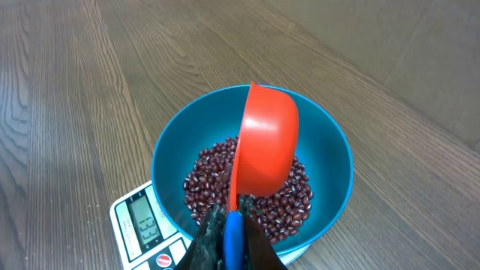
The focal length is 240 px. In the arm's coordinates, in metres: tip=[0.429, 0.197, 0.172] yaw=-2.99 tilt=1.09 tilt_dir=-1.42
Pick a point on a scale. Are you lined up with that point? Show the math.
Scale: pixel (152, 244)
Where the gripper would land, going straight down: below the picture
Gap right in the picture ≈ -0.086 m
Gap up in the picture ≈ 0.031 m
Picture right, in the arm's axes = (cos(yaw), sin(yaw)) = (cos(-2.99), sin(-2.99)) = (-0.989, -0.151)
Picture up, in the arm's axes = (-sin(yaw), cos(yaw)) = (0.151, -0.989)
Move = gap right × picture right + gap up × picture up = -0.086 × (-0.989, -0.151) + 0.031 × (0.151, -0.989) = (0.090, -0.018) m
New position = tip + move = (0.429, 0.197) + (0.090, -0.018) = (0.519, 0.179) m
Length of the move = √(0.090² + (-0.018)²) = 0.092 m
Lined up (within 0.02 m)? 0.092 ≥ 0.02, so no
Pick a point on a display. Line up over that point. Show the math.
Display: pixel (145, 223)
Where the gripper would land, going straight down: below the picture
Gap right in the picture ≈ -0.099 m
Gap up in the picture ≈ 0.053 m
Picture right, in the arm's axes = (cos(yaw), sin(yaw)) = (cos(-2.99), sin(-2.99)) = (-0.989, -0.151)
Picture up, in the arm's axes = (-sin(yaw), cos(yaw)) = (0.151, -0.989)
Move = gap right × picture right + gap up × picture up = -0.099 × (-0.989, -0.151) + 0.053 × (0.151, -0.989) = (0.106, -0.037) m
New position = tip + move = (0.429, 0.197) + (0.106, -0.037) = (0.535, 0.160) m
Length of the move = √(0.106² + (-0.037)²) = 0.112 m
Lined up before moving (within 0.02 m)? 0.112 ≥ 0.02, so no
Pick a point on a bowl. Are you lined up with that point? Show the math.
Bowl: pixel (205, 122)
Where the gripper would land, going straight down: below the picture
Gap right in the picture ≈ -0.036 m
Gap up in the picture ≈ 0.145 m
Picture right, in the arm's axes = (cos(yaw), sin(yaw)) = (cos(-2.99), sin(-2.99)) = (-0.989, -0.151)
Picture up, in the arm's axes = (-sin(yaw), cos(yaw)) = (0.151, -0.989)
Move = gap right × picture right + gap up × picture up = -0.036 × (-0.989, -0.151) + 0.145 × (0.151, -0.989) = (0.057, -0.138) m
New position = tip + move = (0.429, 0.197) + (0.057, -0.138) = (0.486, 0.059) m
Length of the move = √(0.057² + (-0.138)²) = 0.149 m
Lined up (within 0.02 m)? 0.149 ≥ 0.02, so no
